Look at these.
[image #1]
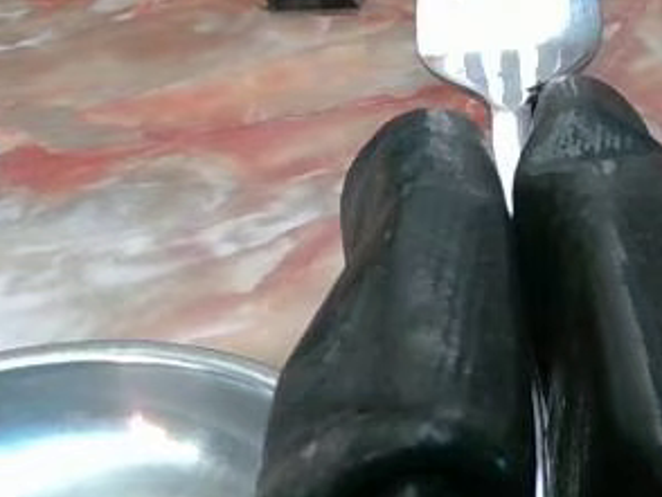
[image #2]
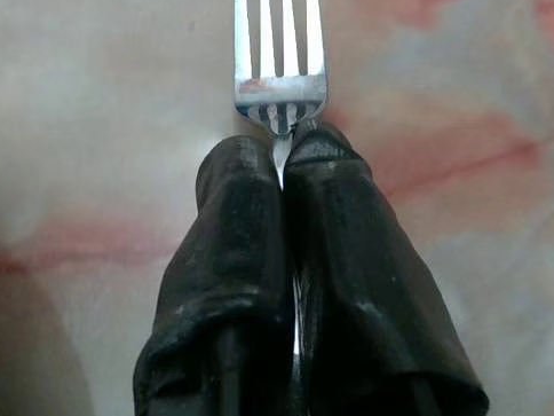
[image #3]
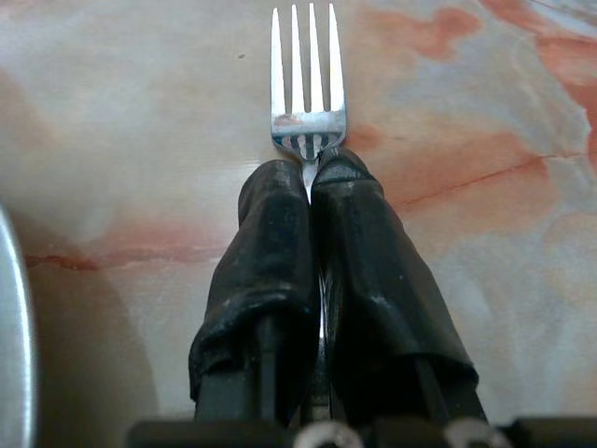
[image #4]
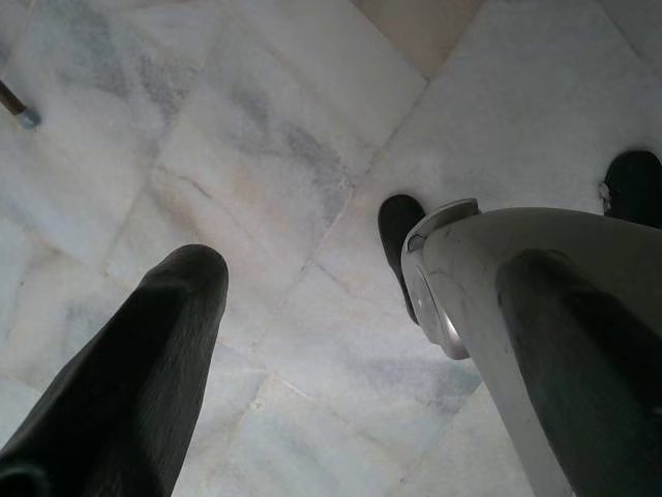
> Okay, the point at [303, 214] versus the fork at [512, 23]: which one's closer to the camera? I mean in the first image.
The fork at [512, 23].
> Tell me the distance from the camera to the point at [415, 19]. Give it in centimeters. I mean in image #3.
Roughly 14.7 cm.
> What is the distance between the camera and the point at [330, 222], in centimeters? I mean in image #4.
Roughly 58.3 cm.
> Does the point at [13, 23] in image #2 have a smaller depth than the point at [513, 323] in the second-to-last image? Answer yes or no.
No.
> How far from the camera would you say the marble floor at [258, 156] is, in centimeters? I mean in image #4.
Roughly 57.6 cm.
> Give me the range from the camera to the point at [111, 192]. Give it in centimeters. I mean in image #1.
Roughly 38.4 cm.
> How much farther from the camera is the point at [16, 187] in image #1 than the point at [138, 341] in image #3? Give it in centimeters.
31.2 cm.
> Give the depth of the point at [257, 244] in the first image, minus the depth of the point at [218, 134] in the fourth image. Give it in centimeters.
-23.7 cm.
